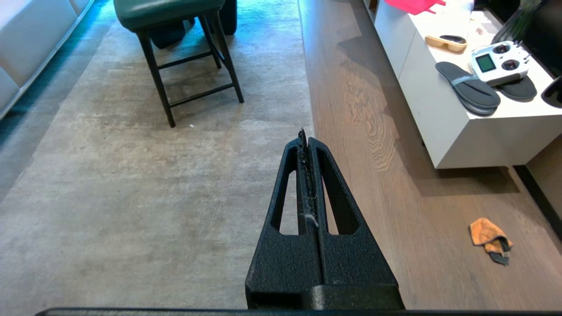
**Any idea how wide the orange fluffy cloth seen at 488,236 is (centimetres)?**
Maybe 9.5 centimetres.

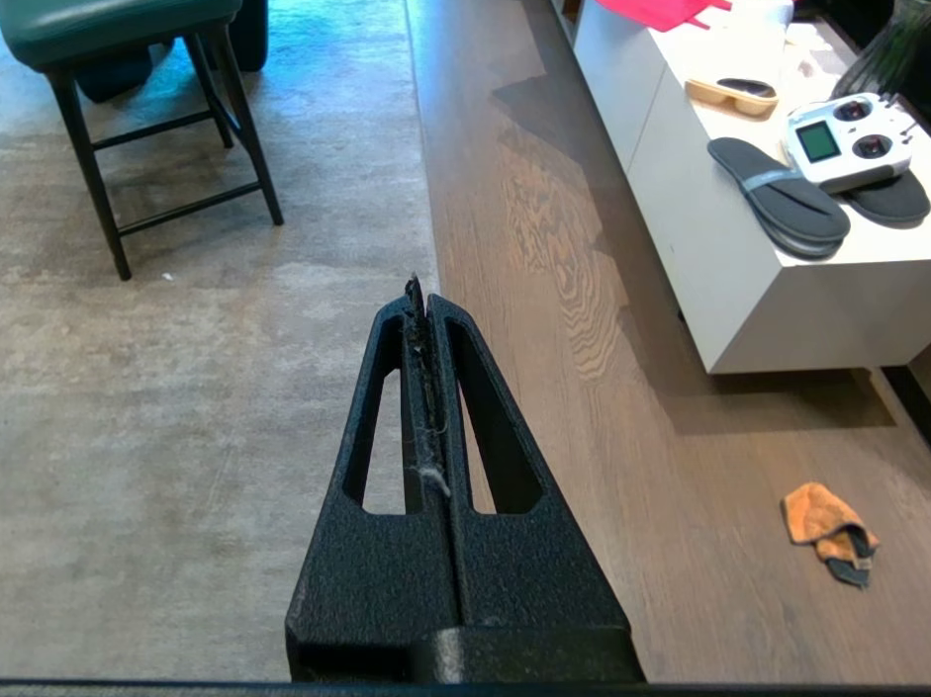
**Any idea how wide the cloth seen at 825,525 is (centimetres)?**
Maybe 9.6 centimetres.

